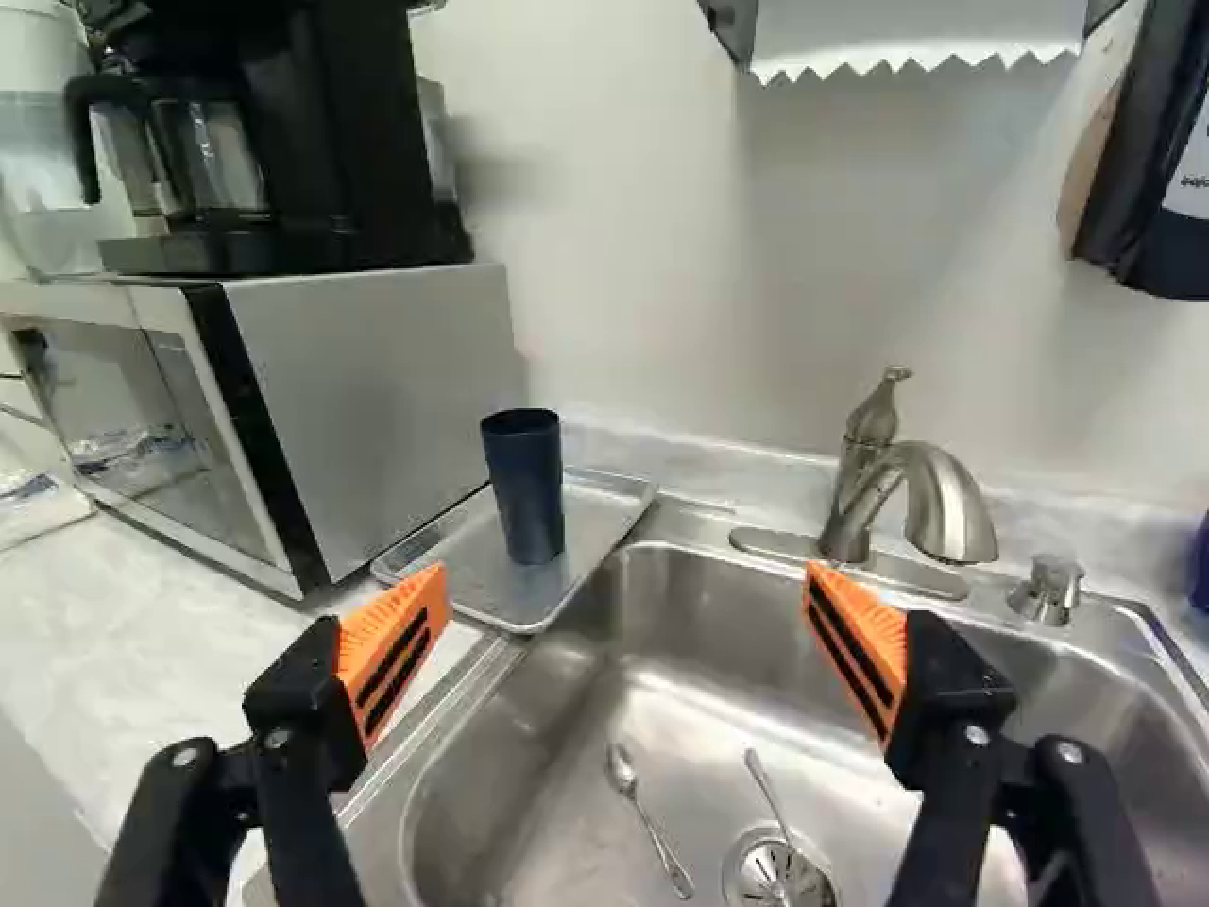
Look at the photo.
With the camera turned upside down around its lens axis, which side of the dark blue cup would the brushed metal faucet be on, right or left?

left

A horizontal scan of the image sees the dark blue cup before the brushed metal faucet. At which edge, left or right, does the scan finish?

right

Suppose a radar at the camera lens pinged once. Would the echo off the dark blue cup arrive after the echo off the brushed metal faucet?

yes

